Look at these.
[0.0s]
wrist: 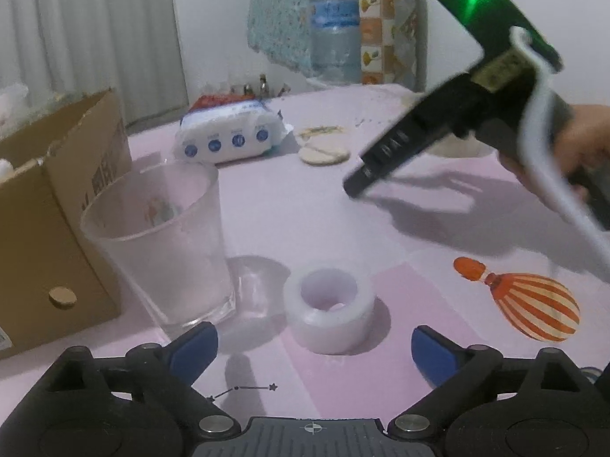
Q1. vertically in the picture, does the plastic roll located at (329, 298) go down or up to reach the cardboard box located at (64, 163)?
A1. Up

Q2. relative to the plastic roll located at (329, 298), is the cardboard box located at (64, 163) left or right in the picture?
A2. Left

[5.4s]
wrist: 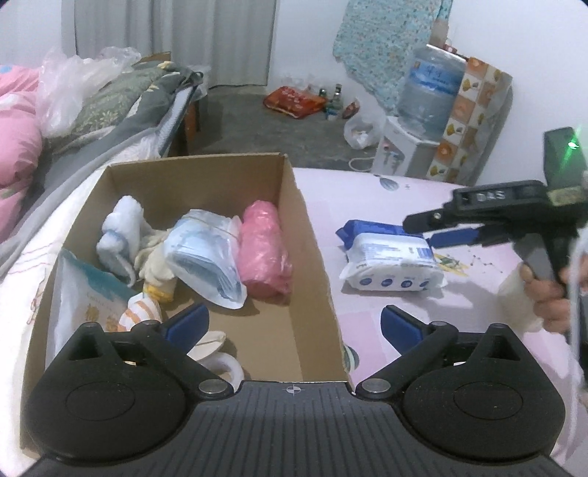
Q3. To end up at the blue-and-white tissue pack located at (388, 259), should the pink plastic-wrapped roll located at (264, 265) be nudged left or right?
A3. Right

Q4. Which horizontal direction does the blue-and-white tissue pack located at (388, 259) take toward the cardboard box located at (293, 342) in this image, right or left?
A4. Left

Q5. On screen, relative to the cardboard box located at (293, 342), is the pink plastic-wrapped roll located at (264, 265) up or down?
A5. Up

